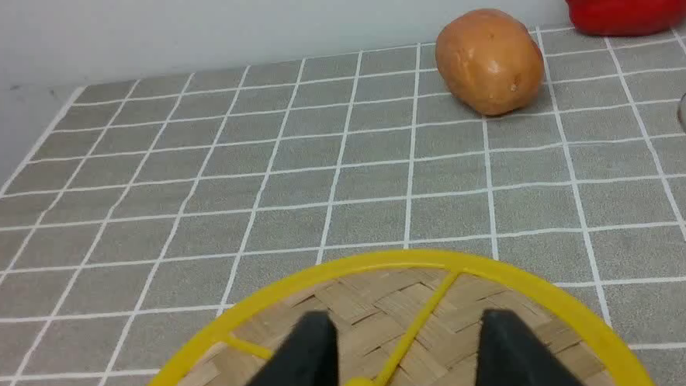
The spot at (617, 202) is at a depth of 36.3 centimetres.
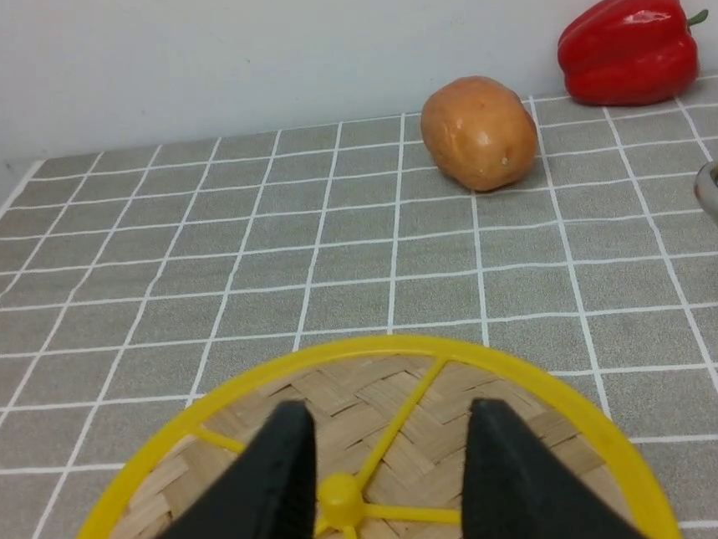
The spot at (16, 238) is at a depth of 50.0 centimetres.
